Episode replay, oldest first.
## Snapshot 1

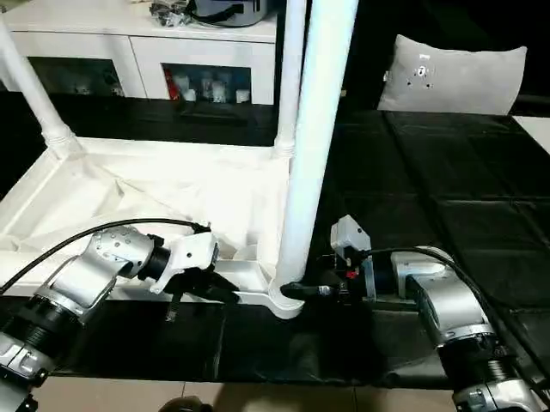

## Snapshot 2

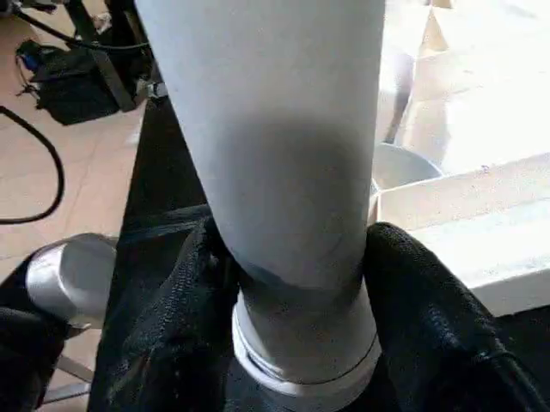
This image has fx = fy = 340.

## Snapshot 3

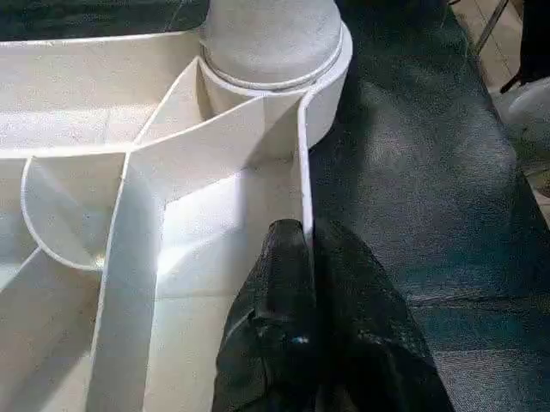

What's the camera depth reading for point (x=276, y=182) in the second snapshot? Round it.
0.07 m
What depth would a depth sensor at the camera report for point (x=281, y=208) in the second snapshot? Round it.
0.07 m
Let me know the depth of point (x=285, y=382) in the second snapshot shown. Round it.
0.12 m
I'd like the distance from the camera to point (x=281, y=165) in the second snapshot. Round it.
0.06 m
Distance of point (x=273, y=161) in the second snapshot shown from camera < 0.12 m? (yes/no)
Yes
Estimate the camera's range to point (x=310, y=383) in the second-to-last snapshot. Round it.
0.12 m
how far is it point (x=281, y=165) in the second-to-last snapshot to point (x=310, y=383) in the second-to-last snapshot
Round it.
0.09 m
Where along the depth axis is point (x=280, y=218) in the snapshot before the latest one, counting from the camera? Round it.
0.07 m
